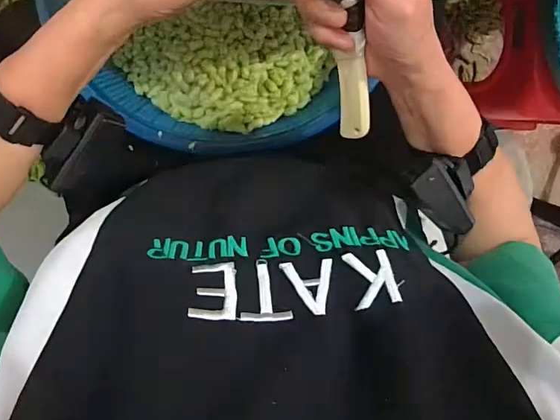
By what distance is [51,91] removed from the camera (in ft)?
0.808

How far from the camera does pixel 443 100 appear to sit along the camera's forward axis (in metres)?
0.300

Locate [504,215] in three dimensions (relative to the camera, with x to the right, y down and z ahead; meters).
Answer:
(0.194, 0.013, 0.362)

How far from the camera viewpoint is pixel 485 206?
1.188 feet

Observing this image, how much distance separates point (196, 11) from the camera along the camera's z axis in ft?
1.634

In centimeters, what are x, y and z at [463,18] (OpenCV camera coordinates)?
(49.7, -46.1, 104.6)

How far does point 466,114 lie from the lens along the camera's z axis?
0.311 metres

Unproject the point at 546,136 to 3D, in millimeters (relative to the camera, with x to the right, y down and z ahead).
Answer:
(785, -168, 1158)

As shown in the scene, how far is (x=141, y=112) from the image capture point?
46.5cm

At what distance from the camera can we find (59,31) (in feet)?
0.752

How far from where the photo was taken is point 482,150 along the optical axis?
0.321m

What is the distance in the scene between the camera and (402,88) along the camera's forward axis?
30.2cm
